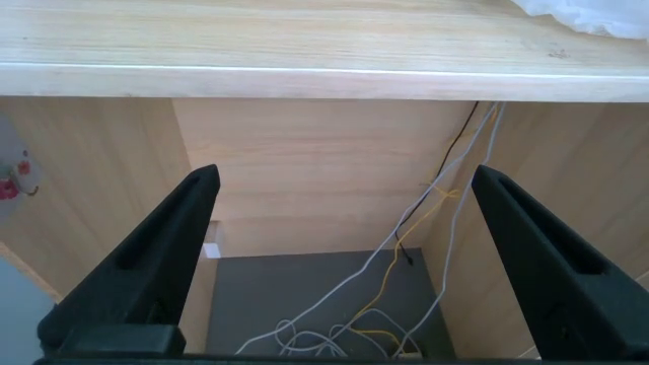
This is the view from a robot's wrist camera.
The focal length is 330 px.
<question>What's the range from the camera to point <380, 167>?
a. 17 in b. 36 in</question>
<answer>b.</answer>
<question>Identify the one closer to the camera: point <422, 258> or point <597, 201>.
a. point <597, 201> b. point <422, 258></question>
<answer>a.</answer>
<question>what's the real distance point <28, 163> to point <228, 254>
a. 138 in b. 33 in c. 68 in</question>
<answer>b.</answer>
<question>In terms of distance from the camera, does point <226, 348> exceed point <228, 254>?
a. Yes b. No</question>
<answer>b.</answer>
